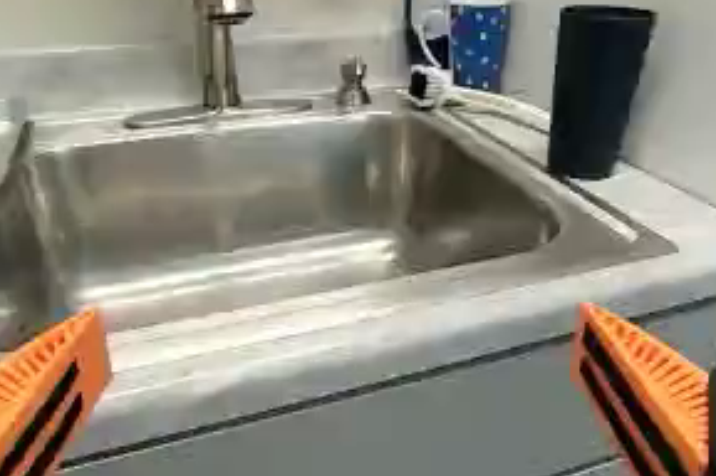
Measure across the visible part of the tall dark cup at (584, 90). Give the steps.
Actual size ≈ 7.9 cm
Opposite edges: (554, 88), (636, 96)
Size in the image = sqrt((636 - 554)^2 + (96 - 88)^2) = 82 px
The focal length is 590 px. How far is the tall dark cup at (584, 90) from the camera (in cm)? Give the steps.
Depth = focal length * actual size / size in the image = 590 * 7.9 / 82 = 56.8 cm
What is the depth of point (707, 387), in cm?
13.3
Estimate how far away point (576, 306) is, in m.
0.45
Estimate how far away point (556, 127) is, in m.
0.64
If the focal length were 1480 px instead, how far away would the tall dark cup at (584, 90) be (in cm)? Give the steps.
Depth = focal length * actual size / size in the image = 1480 * 7.9 / 82 = 142.6 cm
